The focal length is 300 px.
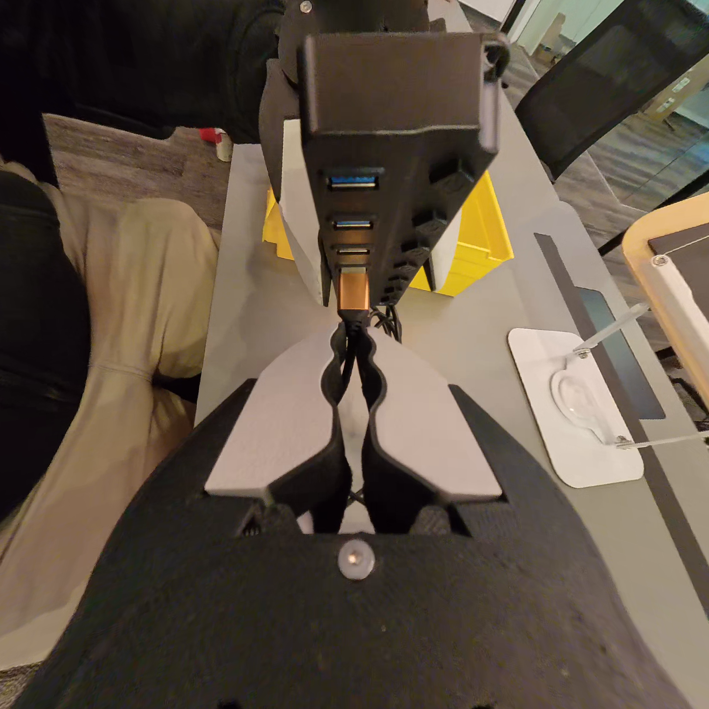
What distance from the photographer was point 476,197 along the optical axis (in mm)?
444

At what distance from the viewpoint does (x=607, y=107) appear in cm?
92.0

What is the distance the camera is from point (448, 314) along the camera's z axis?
1.422ft

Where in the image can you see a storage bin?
(479, 245)

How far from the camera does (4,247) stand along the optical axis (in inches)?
7.48

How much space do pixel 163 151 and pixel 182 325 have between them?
1433 mm

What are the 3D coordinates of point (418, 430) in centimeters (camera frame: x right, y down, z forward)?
(1.7, 2.0, 7.8)

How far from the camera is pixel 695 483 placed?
441 mm

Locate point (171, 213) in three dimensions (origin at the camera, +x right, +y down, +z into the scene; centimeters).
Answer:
(-21.9, -16.9, 35.6)

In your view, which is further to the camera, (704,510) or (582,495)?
(704,510)

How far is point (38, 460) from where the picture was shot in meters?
0.220

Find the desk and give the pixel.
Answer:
(462, 380)

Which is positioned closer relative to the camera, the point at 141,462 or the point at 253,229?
the point at 141,462

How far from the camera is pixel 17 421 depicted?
196mm

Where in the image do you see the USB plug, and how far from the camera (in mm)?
[353,287], 136 mm

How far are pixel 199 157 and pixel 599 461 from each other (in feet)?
5.739

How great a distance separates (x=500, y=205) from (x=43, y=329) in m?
0.725

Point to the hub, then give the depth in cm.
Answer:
[387, 146], 6.3 cm

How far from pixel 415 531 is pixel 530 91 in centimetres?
169.1

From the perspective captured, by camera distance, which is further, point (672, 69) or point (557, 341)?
point (672, 69)

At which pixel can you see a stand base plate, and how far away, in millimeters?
(568, 406), 414 millimeters

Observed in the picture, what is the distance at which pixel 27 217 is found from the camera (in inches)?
8.26
